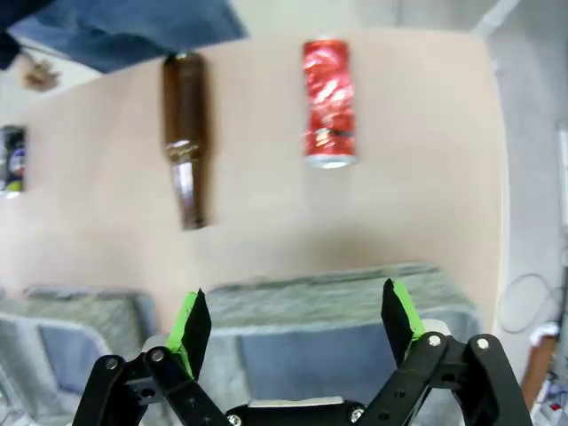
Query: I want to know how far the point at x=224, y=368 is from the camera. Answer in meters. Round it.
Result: About 0.34 m from the camera.
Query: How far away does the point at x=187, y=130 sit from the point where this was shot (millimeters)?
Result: About 312 mm.
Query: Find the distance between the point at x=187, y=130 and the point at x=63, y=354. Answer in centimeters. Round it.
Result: Just about 36 cm.
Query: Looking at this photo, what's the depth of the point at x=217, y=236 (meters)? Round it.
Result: I'd say 0.34 m.
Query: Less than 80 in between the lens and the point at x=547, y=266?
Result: yes
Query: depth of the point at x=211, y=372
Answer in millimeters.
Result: I'd say 341 mm.
